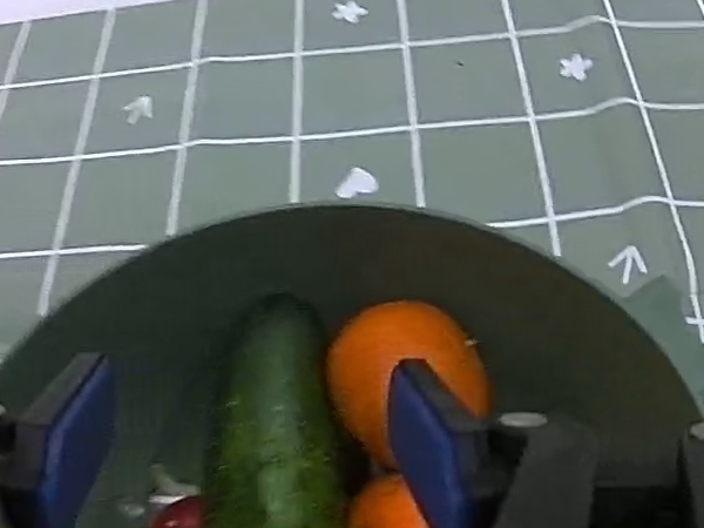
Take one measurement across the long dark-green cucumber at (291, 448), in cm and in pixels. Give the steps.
Real size ≈ 3.4 cm
Edges: (213, 447), (342, 449)
Size in the image = √((342 − 213)² + (449 − 447)²) = 129 px
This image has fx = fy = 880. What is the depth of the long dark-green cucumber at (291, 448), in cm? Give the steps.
Depth = focal length × real size / size in the image = 880 × 3.4 / 129 = 23.2 cm
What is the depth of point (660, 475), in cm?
8.5
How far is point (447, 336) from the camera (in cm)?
22.1
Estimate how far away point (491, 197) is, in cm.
31.6
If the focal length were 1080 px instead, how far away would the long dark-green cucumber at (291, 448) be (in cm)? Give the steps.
Depth = focal length × real size / size in the image = 1080 × 3.4 / 129 = 28.5 cm
